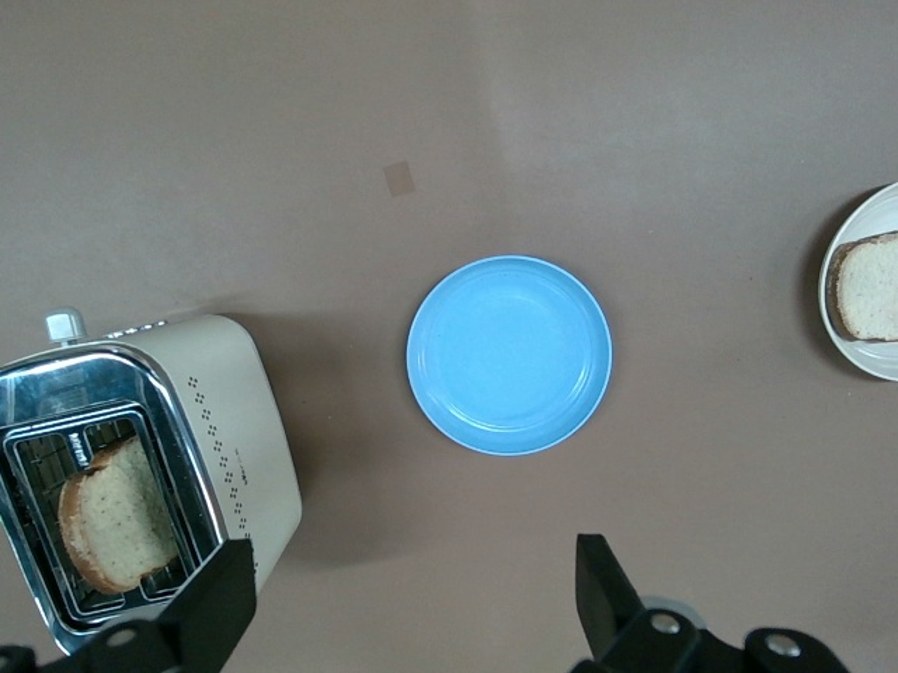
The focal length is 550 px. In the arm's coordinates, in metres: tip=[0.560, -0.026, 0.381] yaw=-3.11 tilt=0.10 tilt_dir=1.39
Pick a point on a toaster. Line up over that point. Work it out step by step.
Toaster: pixel (183, 386)
Spot straight below the gripper: (451, 332)
Gap right in the image ≈ -0.191 m
Gap up in the image ≈ -0.010 m
Image right, in the arm's axes = (cos(yaw), sin(yaw)) = (cos(-3.11), sin(-3.11)) = (-1.000, -0.032)
Image up, in the arm's axes = (-sin(yaw), cos(yaw)) = (0.032, -1.000)
Move = gap right * image right + gap up * image up = -0.191 * (-1.000, -0.032) + (-0.010) * (0.032, -1.000) = (0.191, 0.016) m
Goal = tip + move = (0.560, -0.026) + (0.191, 0.016) = (0.751, -0.010) m
Distance to move = sqrt(0.191^2 + 0.016^2) = 0.192 m
Lined up to begin with (within 0.02 m)? 0.192 >= 0.02, so no
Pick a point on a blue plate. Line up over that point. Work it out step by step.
Blue plate: pixel (510, 340)
Spot straight below the gripper: (451, 332)
Gap right in the image ≈ 0.058 m
Gap up in the image ≈ -0.009 m
Image right, in the arm's axes = (cos(yaw), sin(yaw)) = (cos(-3.11), sin(-3.11)) = (-1.000, -0.032)
Image up, in the arm's axes = (-sin(yaw), cos(yaw)) = (0.032, -1.000)
Move = gap right * image right + gap up * image up = 0.058 * (-1.000, -0.032) + (-0.009) * (0.032, -1.000) = (-0.058, 0.007) m
Goal = tip + move = (0.560, -0.026) + (-0.058, 0.007) = (0.502, -0.019) m
Distance to move = sqrt((-0.058)^2 + 0.007^2) = 0.058 m
Lined up to begin with (within 0.02 m)? 0.058 >= 0.02, so no
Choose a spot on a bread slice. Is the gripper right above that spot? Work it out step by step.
Bread slice: pixel (114, 518)
Spot straight below the gripper: (451, 332)
Gap right in the image ≈ -0.228 m
Gap up in the image ≈ -0.092 m
Image right, in the arm's axes = (cos(yaw), sin(yaw)) = (cos(-3.11), sin(-3.11)) = (-1.000, -0.032)
Image up, in the arm's axes = (-sin(yaw), cos(yaw)) = (0.032, -1.000)
Move = gap right * image right + gap up * image up = -0.228 * (-1.000, -0.032) + (-0.092) * (0.032, -1.000) = (0.225, 0.099) m
Goal = tip + move = (0.560, -0.026) + (0.225, 0.099) = (0.785, 0.073) m
Distance to move = sqrt(0.225^2 + 0.099^2) = 0.246 m
Lined up (within 0.02 m)? 0.246 >= 0.02, so no
